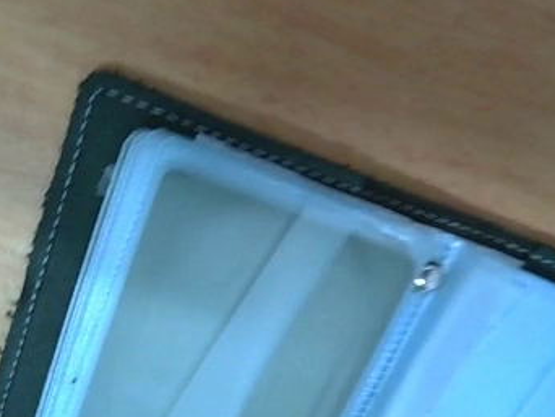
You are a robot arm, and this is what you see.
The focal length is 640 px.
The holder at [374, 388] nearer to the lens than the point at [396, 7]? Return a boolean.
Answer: false
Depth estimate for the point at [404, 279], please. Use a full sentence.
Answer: As far as I can tell, the point at [404, 279] is 14.0 cm from the camera.
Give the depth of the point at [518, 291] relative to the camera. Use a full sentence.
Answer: The depth of the point at [518, 291] is 13.8 cm.
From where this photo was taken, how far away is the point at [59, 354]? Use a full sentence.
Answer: Measured from the camera, the point at [59, 354] is 14.1 cm away.
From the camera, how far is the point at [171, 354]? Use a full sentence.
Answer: Along the camera's viewing axis, the point at [171, 354] is 14.1 cm out.
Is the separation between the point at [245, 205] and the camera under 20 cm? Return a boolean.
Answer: true
